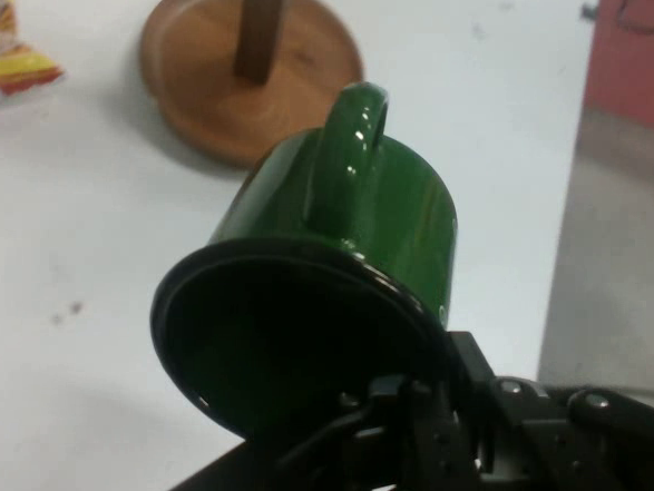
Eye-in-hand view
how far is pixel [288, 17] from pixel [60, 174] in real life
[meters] 0.198 m
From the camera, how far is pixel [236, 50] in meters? 0.437 m
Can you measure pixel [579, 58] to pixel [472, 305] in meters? 0.250 m
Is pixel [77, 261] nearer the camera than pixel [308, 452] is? nope
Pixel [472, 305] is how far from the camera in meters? 0.440 m
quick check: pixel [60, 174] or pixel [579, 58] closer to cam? pixel [60, 174]
